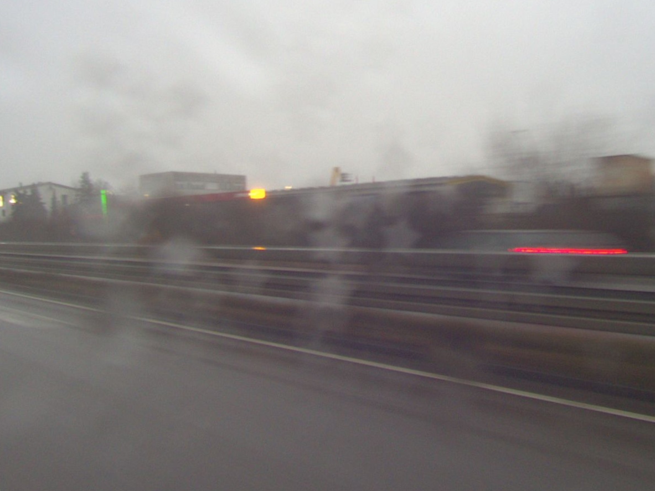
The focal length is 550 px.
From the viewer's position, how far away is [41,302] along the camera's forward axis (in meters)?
12.4

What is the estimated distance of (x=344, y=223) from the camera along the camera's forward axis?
2714cm

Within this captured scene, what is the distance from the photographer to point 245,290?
910 cm

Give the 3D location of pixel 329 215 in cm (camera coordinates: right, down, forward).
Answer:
(13, -162, 2981)

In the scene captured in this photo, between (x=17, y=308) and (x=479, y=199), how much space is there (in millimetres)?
17692

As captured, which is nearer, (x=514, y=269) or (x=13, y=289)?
(x=514, y=269)

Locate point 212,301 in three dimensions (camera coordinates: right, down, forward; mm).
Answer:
(-2185, 1040, 10801)

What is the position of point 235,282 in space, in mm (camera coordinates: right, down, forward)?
(-1555, 608, 9564)

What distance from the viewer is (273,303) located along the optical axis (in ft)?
36.9

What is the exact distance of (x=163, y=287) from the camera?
12.9 meters

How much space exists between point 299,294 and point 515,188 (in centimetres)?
1763

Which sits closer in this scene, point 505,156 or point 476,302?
point 476,302

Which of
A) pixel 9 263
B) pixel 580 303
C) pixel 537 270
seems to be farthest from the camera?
pixel 9 263

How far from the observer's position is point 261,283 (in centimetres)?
891

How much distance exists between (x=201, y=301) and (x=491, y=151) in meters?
18.4

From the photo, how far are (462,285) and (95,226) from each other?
5002 cm

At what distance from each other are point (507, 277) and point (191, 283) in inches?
238

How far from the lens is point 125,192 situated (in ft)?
164

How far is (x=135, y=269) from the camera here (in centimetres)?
1168

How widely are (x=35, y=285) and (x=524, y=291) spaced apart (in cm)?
1349

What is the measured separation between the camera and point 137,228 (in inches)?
1707

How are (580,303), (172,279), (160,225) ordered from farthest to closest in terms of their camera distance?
(160,225), (172,279), (580,303)

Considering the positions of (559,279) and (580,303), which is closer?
(580,303)
